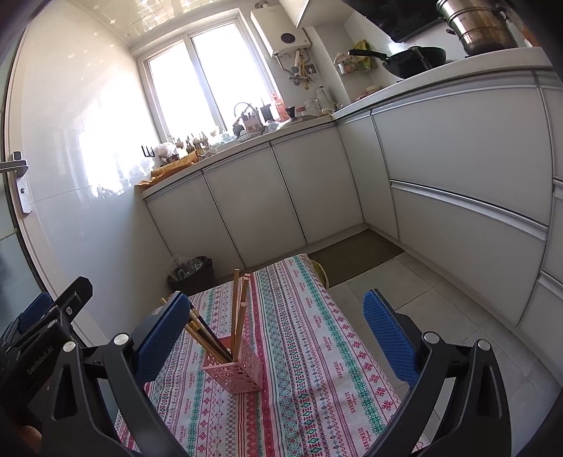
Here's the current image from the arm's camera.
In this photo, does pixel 241,59 lie less than 100 cm from the point the shot was taken from?
Answer: No.
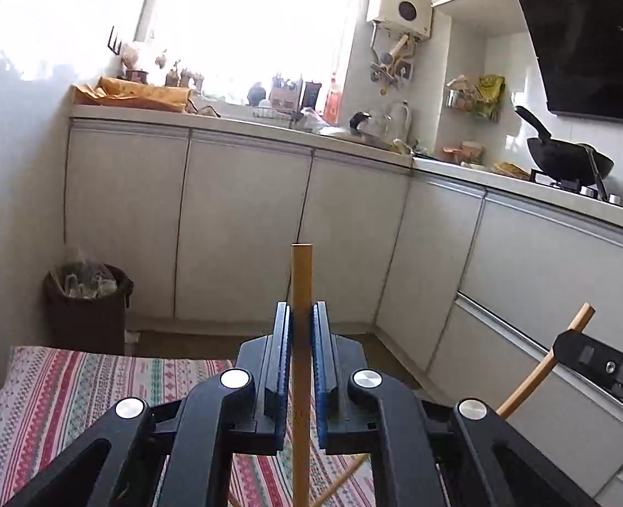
In this photo, does pixel 320,464 lie less than 18 cm from the point the shot was taken from?
Answer: No.
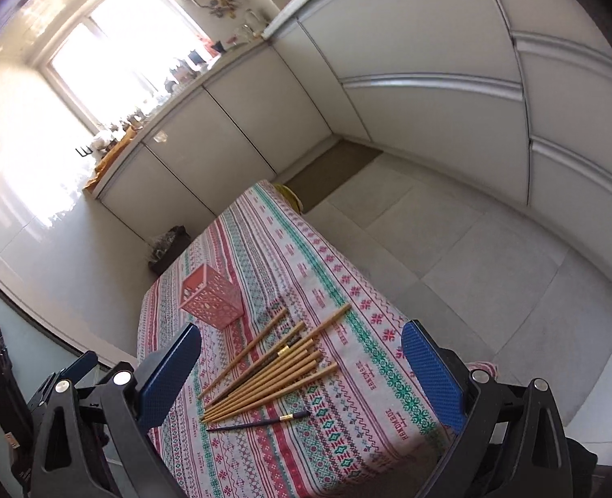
In this photo, does pixel 297,135 lie less than 92 cm from the point the shot was taken from?
Answer: No.
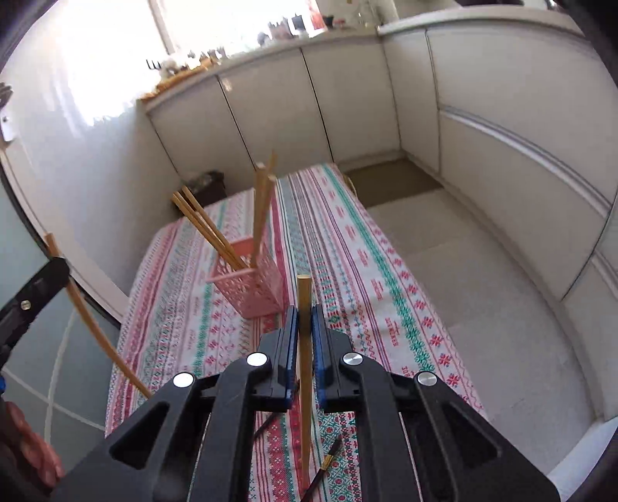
In this photo, does pixel 388,325 lie less than 14 cm from the point the shot was taken from?
Answer: No.
